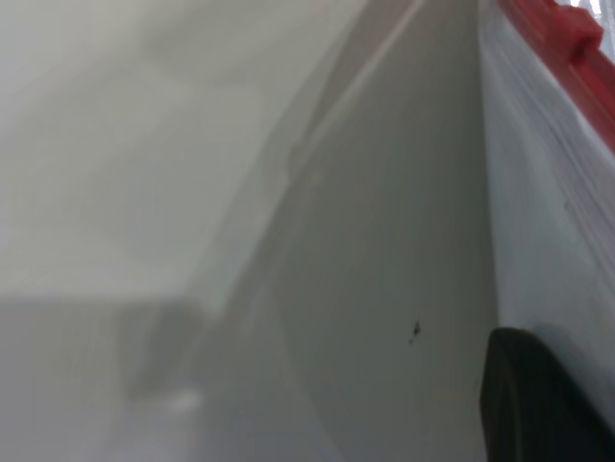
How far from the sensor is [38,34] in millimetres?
165

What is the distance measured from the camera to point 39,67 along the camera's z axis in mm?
163

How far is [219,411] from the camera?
166mm

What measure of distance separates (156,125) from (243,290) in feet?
0.181

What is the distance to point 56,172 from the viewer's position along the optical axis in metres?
0.159

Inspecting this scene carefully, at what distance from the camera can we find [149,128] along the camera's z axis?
0.174 meters

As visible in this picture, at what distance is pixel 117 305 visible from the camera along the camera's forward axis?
160mm

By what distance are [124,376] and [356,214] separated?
8.5 cm

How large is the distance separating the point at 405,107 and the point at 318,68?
3.4 cm

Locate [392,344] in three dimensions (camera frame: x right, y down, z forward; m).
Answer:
(0.025, 0.033, 0.185)

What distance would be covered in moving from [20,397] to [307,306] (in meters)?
0.078

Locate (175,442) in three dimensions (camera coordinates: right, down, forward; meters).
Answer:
(-0.037, 0.055, 0.160)

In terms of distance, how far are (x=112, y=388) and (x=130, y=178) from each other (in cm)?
5.8

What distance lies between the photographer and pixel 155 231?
0.167m

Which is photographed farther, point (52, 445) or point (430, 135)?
point (430, 135)

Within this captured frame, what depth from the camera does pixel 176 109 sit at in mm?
178

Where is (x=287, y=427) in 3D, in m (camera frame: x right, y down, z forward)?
(-0.008, 0.054, 0.170)

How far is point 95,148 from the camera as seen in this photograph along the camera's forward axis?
0.166 metres

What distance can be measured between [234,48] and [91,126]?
0.174 feet

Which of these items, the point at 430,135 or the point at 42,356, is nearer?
the point at 42,356
